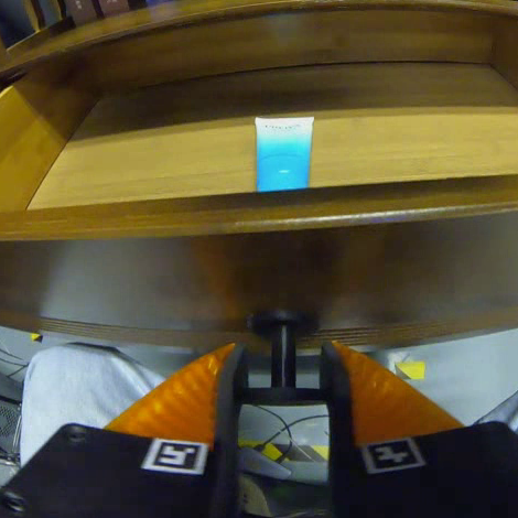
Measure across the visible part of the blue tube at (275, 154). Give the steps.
True size ≈ 4.0 cm
Edge pixels: (256, 154), (310, 154)
Size in pixels = 310 − 256 = 54 px
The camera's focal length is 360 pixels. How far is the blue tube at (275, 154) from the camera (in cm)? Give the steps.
Distance = focal length × true size ÷ size in pixels = 360 × 4.0 ÷ 54 = 26.7 cm
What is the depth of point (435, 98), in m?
0.305
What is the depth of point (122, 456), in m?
0.056
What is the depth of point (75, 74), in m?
0.337
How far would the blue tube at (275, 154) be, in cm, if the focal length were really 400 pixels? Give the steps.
Distance = focal length × true size ÷ size in pixels = 400 × 4.0 ÷ 54 = 29.6 cm
